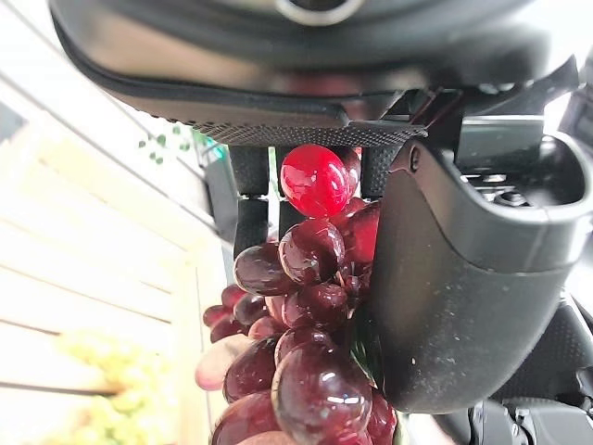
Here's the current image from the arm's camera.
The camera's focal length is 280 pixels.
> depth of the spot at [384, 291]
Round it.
Approx. 8 centimeters
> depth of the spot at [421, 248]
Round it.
Approx. 6 centimeters
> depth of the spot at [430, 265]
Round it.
Approx. 6 centimeters
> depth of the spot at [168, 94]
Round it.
Approx. 6 centimeters
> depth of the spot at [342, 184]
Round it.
Approx. 10 centimeters
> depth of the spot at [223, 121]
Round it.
Approx. 6 centimeters
